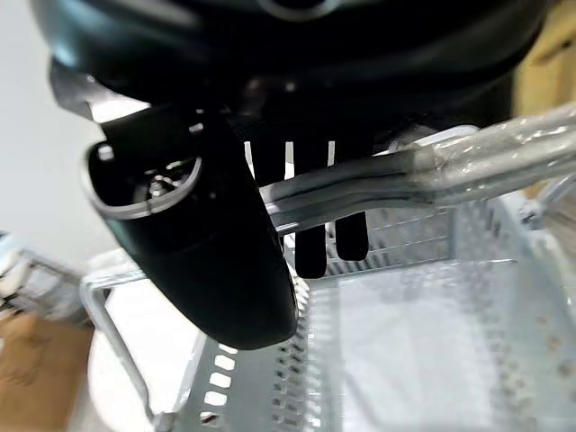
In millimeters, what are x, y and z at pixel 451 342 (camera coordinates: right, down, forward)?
(185, 135, 314)

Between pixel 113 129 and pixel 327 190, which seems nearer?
pixel 113 129

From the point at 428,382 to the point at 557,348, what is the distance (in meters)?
0.171

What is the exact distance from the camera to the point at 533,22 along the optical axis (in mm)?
51

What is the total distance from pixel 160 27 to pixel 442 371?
1.240 feet

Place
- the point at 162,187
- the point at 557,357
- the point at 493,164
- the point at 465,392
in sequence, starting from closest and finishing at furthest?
the point at 162,187 < the point at 493,164 < the point at 557,357 < the point at 465,392

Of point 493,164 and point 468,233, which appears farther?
point 468,233

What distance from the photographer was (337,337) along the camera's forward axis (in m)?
0.335

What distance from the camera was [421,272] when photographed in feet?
1.198

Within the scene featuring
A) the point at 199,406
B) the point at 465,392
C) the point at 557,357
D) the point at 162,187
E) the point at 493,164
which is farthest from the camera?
the point at 465,392

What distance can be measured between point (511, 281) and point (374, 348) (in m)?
0.163

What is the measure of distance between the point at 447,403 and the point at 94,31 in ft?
1.258

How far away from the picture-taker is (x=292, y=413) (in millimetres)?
286

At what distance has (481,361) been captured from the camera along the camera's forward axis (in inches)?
11.38

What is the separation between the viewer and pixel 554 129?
0.077 meters

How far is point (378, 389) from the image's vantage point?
0.291 meters

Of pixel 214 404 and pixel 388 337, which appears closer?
pixel 214 404

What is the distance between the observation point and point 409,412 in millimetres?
301

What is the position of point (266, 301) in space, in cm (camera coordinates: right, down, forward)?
(-0.5, 1.8, 6.2)

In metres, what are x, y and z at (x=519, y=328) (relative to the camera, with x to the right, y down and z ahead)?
(0.174, 0.079, 0.206)

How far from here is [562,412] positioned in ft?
0.652

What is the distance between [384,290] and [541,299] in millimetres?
212

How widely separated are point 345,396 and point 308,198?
0.289 m
